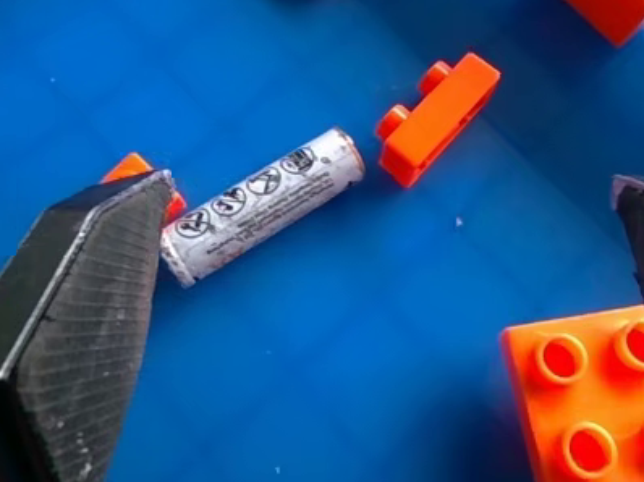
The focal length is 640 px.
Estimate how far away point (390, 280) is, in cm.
14.0
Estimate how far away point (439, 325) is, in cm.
13.7
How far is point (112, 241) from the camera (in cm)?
7.8
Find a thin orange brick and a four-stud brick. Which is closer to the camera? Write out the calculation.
Thin orange brick: pixel (439, 118), depth ≈ 14.1 cm
Four-stud brick: pixel (594, 406), depth ≈ 11.2 cm
Depths: 11.2 < 14.1
Closer: four-stud brick
